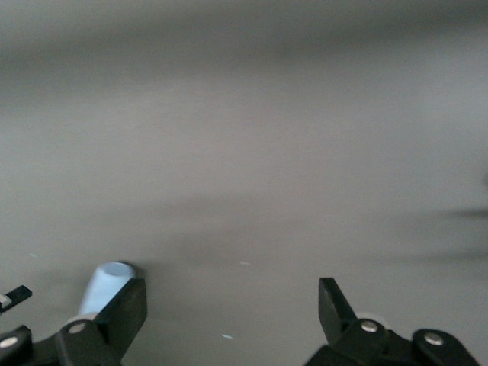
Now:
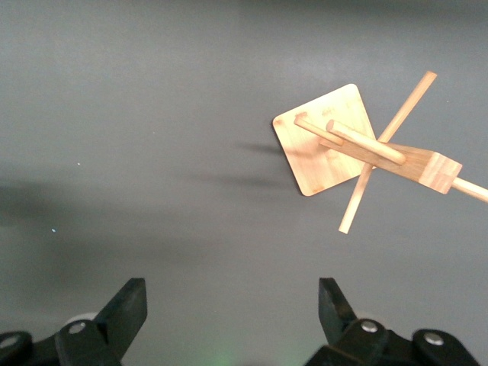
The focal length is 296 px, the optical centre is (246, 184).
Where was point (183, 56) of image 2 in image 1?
[352, 122]
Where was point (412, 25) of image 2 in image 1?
out of view
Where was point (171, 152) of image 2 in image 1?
[350, 236]
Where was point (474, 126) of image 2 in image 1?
out of view
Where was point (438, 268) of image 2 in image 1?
out of view
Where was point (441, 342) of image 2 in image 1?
on the gripper
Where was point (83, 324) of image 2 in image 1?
on the gripper
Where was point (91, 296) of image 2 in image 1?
out of view
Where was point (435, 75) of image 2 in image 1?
out of view
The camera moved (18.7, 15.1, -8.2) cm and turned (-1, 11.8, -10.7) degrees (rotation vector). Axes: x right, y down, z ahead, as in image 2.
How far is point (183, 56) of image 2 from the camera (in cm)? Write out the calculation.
Match in image 1: (352, 122)
Lens distortion: small
Corrected for the turn = (352, 122) rotated by (1, -11.8, 10.7) degrees = (297, 134)
Disparity in x = 297 - 183 = 114 px
Pixels from centre = 297 - 246 = 51 px
Depth = (focal length × move right - pixels from centre × move ahead) / disparity = (296 × 18.7 - 51 × (-8.2)) / 114 = (5535.2 - (-418.2)) / 114 = 5953.4 / 114 = 52.2 cm
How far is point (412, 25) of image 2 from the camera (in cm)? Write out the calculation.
Match in image 1: out of view, so can't triangulate
Estimated depth ≈ 49.8 cm
